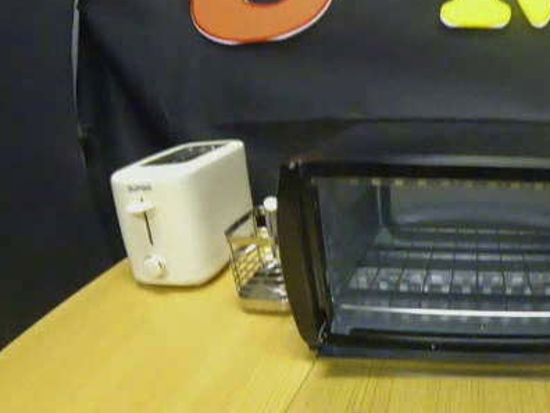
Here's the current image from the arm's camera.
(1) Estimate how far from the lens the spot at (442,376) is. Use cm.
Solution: I'd estimate 31.4 centimetres.
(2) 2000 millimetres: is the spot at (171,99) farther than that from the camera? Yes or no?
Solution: no
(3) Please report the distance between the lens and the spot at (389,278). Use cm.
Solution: The spot at (389,278) sits about 40.1 centimetres away.
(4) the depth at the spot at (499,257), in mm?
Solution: Approximately 402 millimetres.
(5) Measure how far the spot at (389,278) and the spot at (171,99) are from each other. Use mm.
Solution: My estimate is 562 millimetres.
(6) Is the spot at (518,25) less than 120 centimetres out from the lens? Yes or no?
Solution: yes
